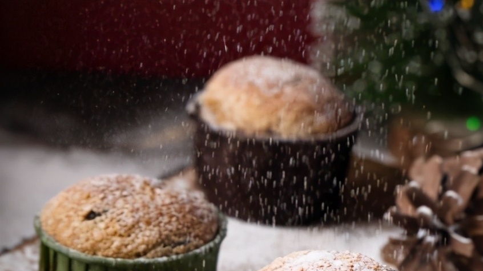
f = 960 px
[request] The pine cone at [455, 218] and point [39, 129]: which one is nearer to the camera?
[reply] Point [39, 129]
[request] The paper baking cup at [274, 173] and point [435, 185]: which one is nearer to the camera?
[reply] The paper baking cup at [274, 173]
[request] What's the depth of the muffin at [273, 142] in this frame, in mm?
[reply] 380 mm
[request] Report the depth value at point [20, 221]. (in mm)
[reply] 377 mm
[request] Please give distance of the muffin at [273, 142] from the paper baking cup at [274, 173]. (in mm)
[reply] 13 mm
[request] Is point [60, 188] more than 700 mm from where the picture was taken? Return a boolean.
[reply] False
